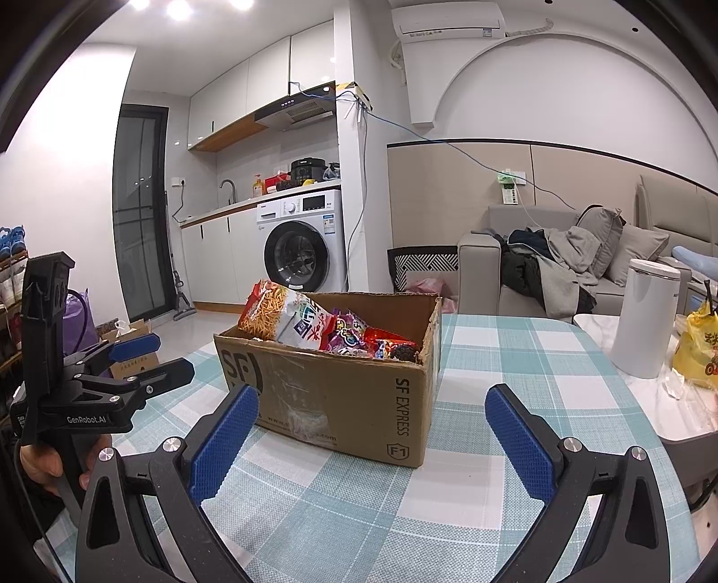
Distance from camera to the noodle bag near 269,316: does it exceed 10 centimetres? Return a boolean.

true

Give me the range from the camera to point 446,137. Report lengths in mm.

1922 millimetres

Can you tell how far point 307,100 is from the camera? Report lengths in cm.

159.2 centimetres

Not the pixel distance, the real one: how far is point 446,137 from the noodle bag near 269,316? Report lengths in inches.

91.4 inches

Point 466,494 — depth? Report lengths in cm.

17.5 centimetres

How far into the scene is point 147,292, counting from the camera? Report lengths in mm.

2116 millimetres

